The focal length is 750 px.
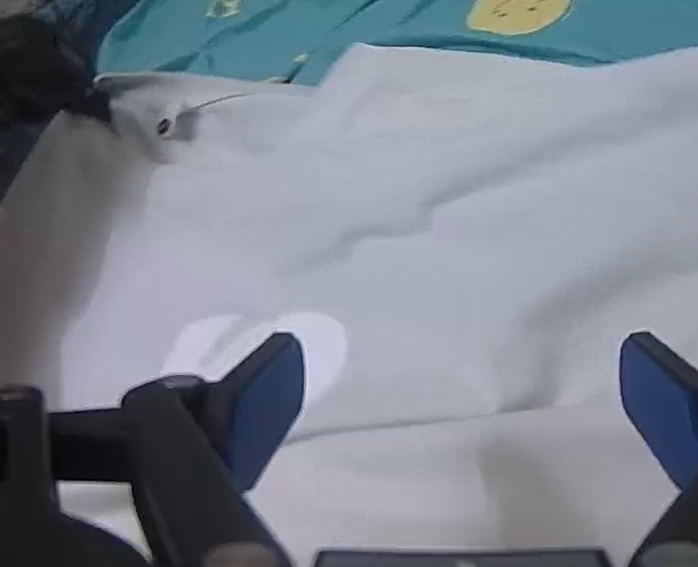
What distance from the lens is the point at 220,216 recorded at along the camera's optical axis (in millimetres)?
401

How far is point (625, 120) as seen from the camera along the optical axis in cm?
30.5

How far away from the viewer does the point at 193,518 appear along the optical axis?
7.0cm

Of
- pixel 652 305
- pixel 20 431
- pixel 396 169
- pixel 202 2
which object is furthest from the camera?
pixel 202 2

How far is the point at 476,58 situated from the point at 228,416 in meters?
0.323

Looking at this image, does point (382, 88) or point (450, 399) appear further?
point (382, 88)

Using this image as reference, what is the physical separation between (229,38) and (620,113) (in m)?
0.388

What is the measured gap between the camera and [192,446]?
0.271 ft

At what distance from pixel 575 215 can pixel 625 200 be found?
0.81 inches

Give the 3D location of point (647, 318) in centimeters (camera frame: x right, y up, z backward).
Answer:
(10.3, -1.4, -24.9)

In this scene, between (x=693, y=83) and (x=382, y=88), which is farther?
(x=382, y=88)

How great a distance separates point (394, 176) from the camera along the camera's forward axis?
353 mm

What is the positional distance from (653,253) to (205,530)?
0.230 metres

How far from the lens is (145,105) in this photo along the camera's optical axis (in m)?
0.465

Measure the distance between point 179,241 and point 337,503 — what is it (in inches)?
7.77

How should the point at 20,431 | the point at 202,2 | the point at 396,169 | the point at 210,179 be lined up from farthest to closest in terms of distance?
the point at 202,2 > the point at 210,179 > the point at 396,169 > the point at 20,431

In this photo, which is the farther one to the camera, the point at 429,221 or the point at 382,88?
the point at 382,88

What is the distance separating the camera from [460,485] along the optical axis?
0.776ft

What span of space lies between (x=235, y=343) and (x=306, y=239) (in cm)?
6.0

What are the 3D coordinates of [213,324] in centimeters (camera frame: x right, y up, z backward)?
(-6.4, -2.0, -35.1)

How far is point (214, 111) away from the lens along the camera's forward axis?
0.467 meters

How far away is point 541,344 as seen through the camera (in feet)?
0.855

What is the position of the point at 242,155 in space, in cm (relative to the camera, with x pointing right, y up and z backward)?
(-6.2, 7.3, -43.0)
